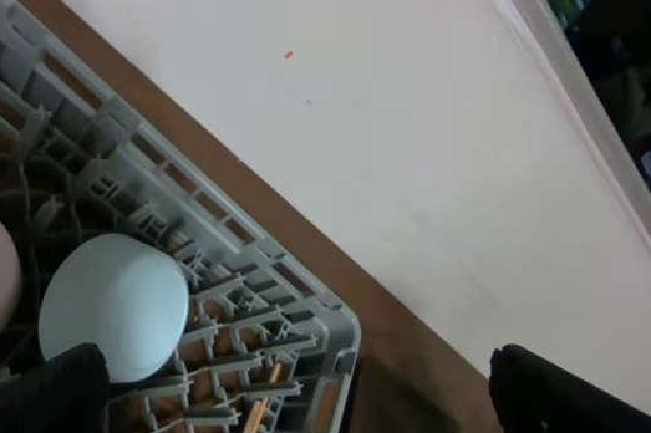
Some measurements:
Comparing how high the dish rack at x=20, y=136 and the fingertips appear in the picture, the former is higher.
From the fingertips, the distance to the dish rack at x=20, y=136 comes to 35.7cm.
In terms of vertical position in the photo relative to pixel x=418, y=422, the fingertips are further up.
